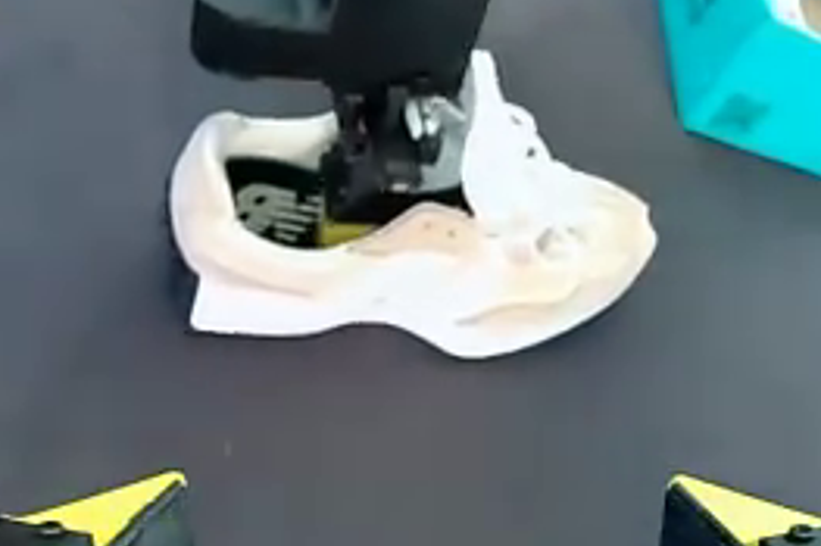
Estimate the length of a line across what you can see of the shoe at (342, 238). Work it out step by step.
Real size ≈ 23.0 cm
Edge pixels: (192, 273), (597, 179)
Size in the image = sqrt((597 - 192)^2 + (273 - 179)^2) = 416 px
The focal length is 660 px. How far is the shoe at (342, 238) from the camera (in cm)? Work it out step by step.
Distance from the camera = focal length * real size / size in the image = 660 * 23.0 / 416 = 36.5 cm
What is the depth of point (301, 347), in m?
0.367
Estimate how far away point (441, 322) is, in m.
0.363
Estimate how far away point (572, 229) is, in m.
0.359
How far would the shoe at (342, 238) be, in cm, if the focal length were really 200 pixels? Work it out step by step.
Distance from the camera = focal length * real size / size in the image = 200 * 23.0 / 416 = 11.1 cm
